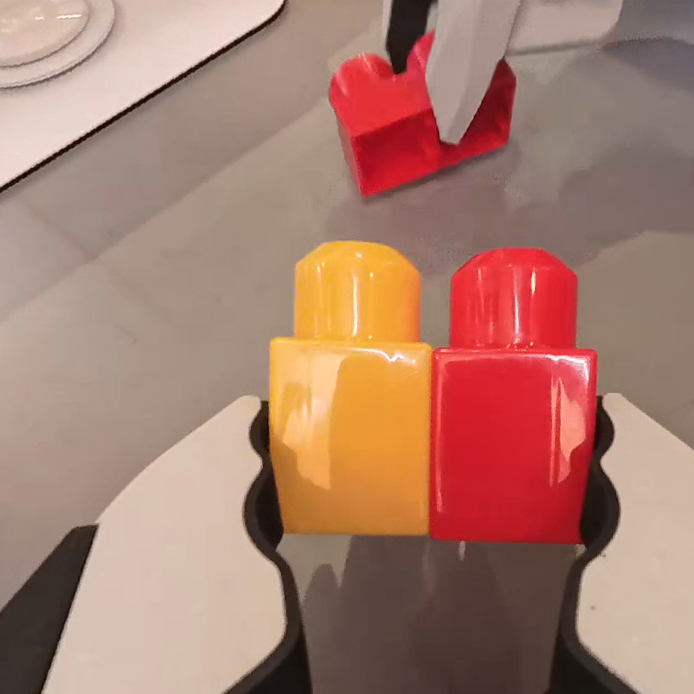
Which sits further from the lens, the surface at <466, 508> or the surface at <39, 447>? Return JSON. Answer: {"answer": "surface at <39, 447>"}
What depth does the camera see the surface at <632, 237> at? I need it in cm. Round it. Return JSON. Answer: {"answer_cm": 22}
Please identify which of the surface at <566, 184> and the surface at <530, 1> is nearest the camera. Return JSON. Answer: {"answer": "surface at <530, 1>"}
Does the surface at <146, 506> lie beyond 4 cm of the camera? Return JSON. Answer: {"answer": true}
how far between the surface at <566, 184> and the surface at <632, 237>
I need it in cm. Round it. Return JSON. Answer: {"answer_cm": 4}
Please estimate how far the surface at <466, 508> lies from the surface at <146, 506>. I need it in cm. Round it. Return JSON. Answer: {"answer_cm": 6}
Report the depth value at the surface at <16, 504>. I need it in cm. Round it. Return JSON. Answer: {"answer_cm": 21}
